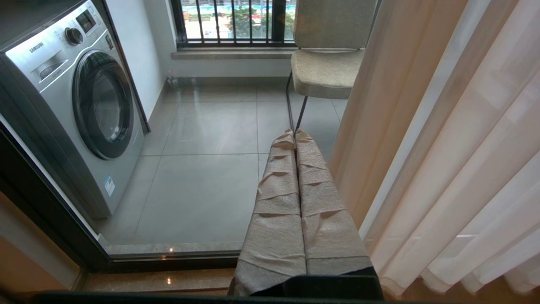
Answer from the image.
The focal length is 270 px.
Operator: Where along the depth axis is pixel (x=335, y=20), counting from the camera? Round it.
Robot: 1.6 m
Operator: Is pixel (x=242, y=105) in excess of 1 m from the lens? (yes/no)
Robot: Yes
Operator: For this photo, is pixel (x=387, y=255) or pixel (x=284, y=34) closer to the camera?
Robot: Pixel (x=387, y=255)
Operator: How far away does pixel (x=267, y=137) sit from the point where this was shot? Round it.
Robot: 1.7 m
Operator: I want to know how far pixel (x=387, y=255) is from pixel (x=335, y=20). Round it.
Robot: 1.4 m
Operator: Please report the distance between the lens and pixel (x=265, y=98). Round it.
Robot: 2.0 m
